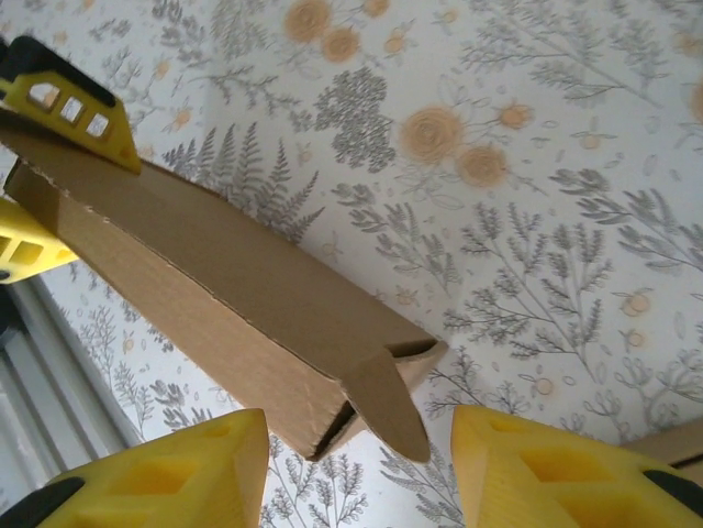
Q: What's the depth of pixel (207, 66) in this frame?
A: 36.3 cm
Q: How far away does pixel (22, 239) sit from the point where this was shot?
A: 17.8 cm
Q: What is the distance between the camera and pixel (561, 50)?
A: 27.2 cm
Q: How much farther than pixel (180, 287) is pixel (297, 168) from the camera?
A: 17.0 cm
Q: I need to know: is pixel (171, 287) over 30 cm from the camera? Write 1 for yes and 0 for no.
A: 0
Q: Where along the depth axis is pixel (185, 231), counting from the camera?
A: 17.2 cm
